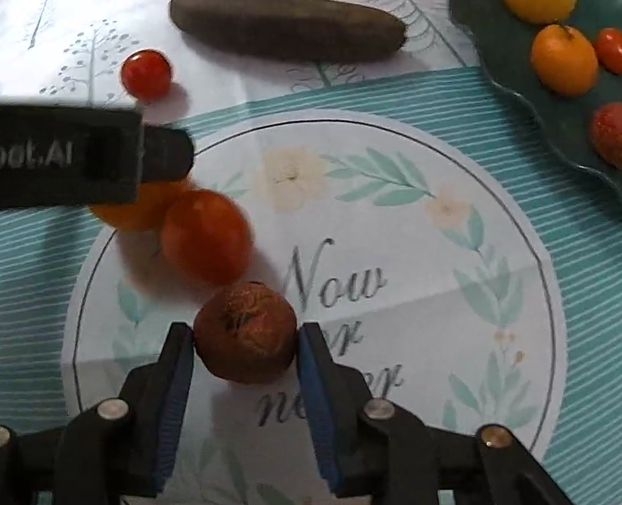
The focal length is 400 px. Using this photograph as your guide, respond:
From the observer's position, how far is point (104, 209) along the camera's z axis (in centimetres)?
13.0

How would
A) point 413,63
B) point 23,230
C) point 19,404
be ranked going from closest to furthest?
point 19,404, point 23,230, point 413,63

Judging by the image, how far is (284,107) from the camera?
6.99 inches

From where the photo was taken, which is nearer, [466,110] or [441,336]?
[441,336]

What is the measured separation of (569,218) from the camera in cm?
15.2

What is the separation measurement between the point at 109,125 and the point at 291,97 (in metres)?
0.129

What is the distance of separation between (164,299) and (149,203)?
0.037 metres

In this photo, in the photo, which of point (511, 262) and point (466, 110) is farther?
point (466, 110)

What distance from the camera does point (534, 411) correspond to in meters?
0.124

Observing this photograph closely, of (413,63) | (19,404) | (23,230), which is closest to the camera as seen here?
(19,404)

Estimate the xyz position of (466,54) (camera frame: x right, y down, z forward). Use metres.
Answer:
(0.091, -0.107, 0.191)

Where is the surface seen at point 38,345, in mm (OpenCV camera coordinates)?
(-111, 41, 134)

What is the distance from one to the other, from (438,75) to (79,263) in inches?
7.68

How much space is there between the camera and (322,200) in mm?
158

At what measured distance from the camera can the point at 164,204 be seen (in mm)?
135

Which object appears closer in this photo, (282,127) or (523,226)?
(523,226)

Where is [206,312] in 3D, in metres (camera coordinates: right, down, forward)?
(-0.030, 0.018, 0.114)

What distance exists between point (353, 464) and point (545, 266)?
0.120m

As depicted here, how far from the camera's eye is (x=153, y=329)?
0.138m

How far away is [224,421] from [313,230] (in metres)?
0.078

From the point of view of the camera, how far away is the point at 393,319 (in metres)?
0.139

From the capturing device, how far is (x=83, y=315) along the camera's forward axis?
140 millimetres

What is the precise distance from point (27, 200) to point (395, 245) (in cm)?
12.5
